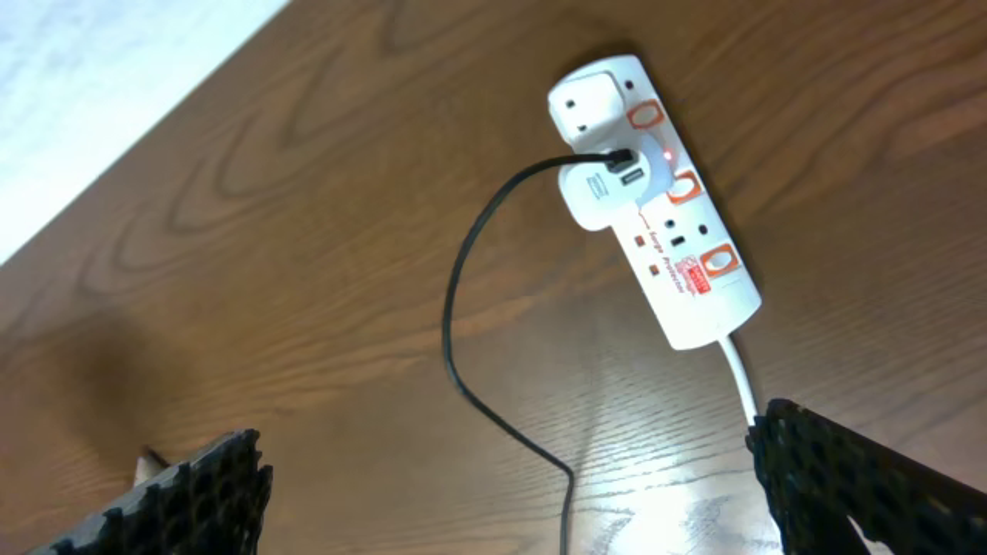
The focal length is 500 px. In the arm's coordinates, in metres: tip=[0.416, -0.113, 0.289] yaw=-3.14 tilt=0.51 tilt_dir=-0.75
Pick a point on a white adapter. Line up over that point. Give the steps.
White adapter: pixel (642, 198)
Where the gripper would land: (643, 290)
Gap right in the picture ≈ 0.003 m
Gap up in the picture ≈ 0.065 m
Picture right, in the arm's axes = (cos(yaw), sin(yaw)) = (cos(-3.14), sin(-3.14)) = (-1.000, -0.002)
Picture up, in the arm's axes = (-sin(yaw), cos(yaw)) = (0.002, -1.000)
Move = gap right × picture right + gap up × picture up = 0.003 × (-1.000, -0.002) + 0.065 × (0.002, -1.000) = (-0.003, -0.065) m
Goal = tip + move = (0.416, -0.113) + (-0.003, -0.065) = (0.413, -0.178) m
Distance to move = √((-0.003)² + (-0.065)²) = 0.065 m
Lined up to begin with (within 0.02 m)? 0.065 ≥ 0.02, so no
